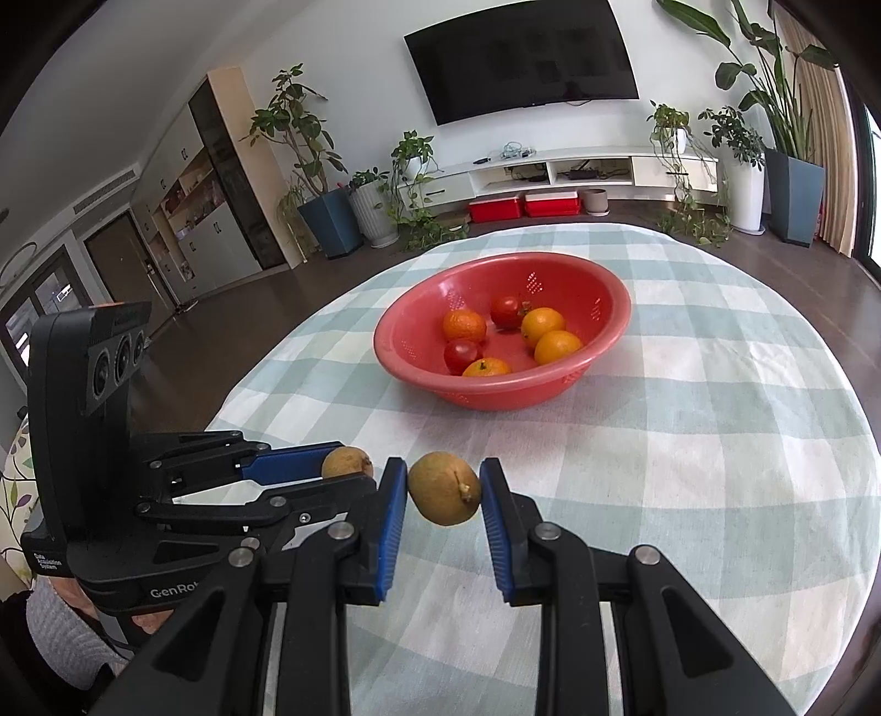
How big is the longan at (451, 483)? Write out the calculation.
Actual span ≈ 2.4 cm
Edges: (415, 506), (473, 471)
Span in pixels = √((473 - 415)² + (506 - 471)²) = 68 px
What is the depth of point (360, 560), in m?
0.072
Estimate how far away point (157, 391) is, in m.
2.082
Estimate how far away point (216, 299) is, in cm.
343.9
